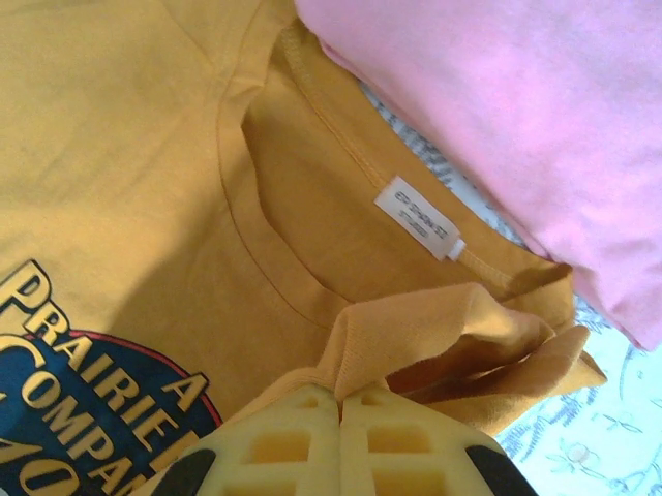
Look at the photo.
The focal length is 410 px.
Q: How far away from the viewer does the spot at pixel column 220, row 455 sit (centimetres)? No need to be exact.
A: 6cm
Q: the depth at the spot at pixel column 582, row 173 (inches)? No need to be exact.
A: 6in
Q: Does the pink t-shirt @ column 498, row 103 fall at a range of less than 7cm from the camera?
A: no
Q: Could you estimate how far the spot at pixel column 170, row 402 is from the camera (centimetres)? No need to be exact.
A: 21cm
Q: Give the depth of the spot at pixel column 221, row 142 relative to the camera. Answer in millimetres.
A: 189mm
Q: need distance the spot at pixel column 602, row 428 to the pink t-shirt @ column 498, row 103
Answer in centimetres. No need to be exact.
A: 17cm
